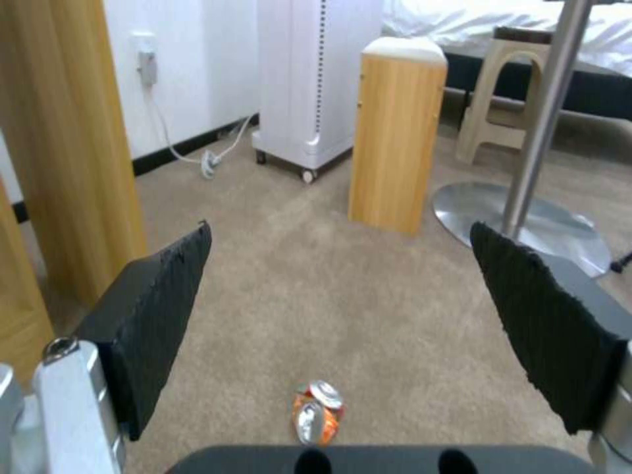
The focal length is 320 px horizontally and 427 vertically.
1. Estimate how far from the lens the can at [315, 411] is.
roughly 53 centimeters
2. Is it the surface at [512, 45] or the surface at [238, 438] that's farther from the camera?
the surface at [512, 45]
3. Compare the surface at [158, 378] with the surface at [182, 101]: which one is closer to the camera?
the surface at [158, 378]
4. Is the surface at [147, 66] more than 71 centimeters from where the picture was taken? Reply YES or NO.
YES
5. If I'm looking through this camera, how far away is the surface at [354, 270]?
roughly 87 centimeters
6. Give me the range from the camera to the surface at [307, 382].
roughly 61 centimeters
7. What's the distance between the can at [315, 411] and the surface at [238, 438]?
roughly 13 centimeters
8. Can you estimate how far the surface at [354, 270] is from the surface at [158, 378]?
roughly 80 centimeters
